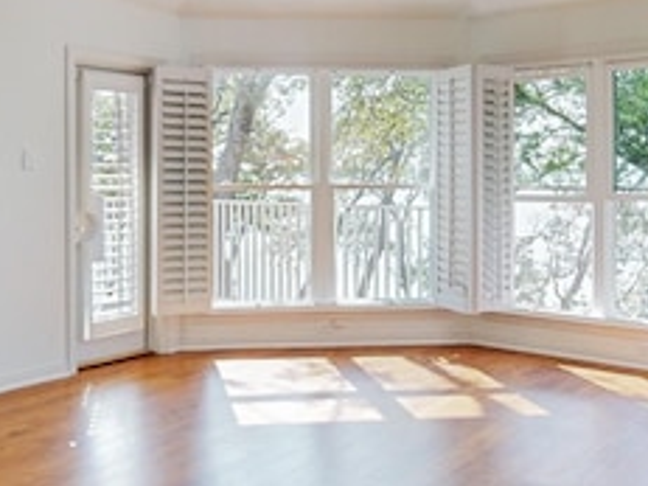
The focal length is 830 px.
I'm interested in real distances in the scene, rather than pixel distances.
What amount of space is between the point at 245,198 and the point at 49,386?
6.32 feet

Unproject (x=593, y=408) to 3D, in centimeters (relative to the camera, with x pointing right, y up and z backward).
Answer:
(143, -88, -476)

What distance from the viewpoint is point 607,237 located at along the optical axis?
572 cm

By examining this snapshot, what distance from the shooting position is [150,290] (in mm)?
5760

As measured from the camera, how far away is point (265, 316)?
5992 mm

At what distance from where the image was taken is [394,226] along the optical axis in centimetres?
627

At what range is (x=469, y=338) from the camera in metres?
6.29

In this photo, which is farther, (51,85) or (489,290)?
(489,290)

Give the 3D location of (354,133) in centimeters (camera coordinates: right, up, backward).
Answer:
(20, 83, -614)

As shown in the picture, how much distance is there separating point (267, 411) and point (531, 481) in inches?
58.0

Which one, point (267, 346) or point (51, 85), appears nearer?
point (51, 85)

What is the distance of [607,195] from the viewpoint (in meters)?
5.68

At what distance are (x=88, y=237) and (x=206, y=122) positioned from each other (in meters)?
1.15

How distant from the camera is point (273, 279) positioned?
6.10 metres

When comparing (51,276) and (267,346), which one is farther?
(267,346)

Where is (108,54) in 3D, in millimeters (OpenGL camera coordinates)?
(-1438, 1245, -5251)

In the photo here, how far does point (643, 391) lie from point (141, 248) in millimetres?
3283

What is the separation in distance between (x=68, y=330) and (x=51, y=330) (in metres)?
0.12

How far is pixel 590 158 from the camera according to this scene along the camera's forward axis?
573cm

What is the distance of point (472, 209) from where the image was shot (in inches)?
230

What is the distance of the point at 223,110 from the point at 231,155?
0.34 meters
